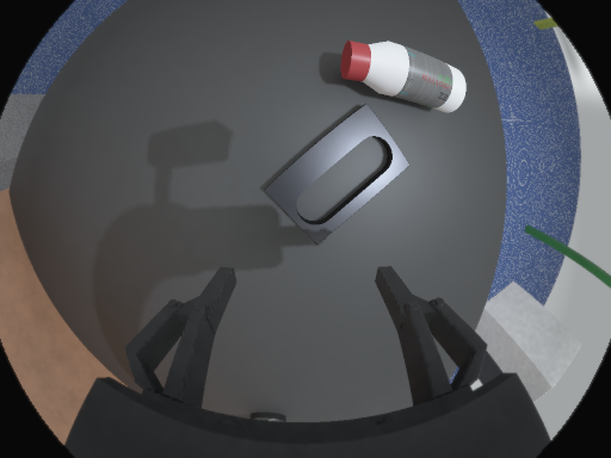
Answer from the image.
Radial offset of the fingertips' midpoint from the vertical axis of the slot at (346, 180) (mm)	59
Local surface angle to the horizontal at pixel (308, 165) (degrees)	0
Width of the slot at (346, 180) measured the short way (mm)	30
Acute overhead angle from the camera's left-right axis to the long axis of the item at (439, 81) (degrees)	1
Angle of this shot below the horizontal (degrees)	69
